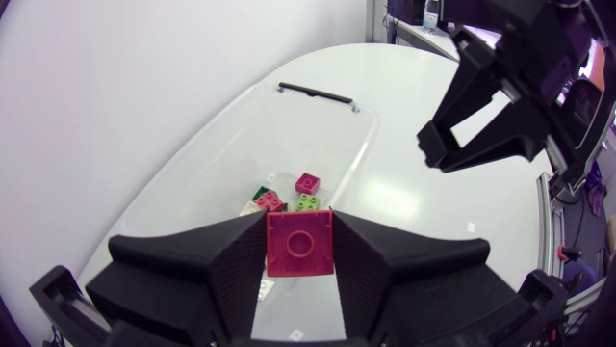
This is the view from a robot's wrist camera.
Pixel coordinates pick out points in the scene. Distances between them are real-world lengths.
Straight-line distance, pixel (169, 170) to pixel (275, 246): 0.188 m.
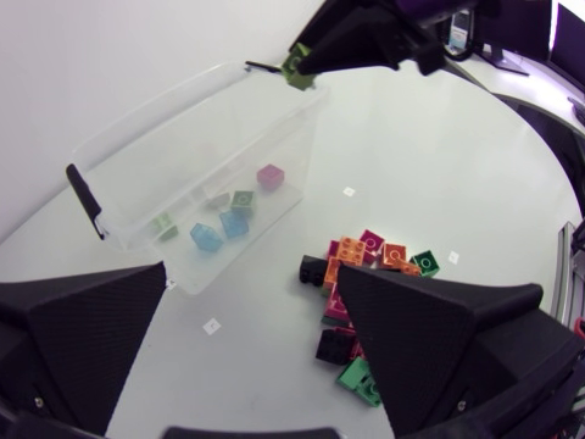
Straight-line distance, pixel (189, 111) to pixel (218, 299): 0.257 m.
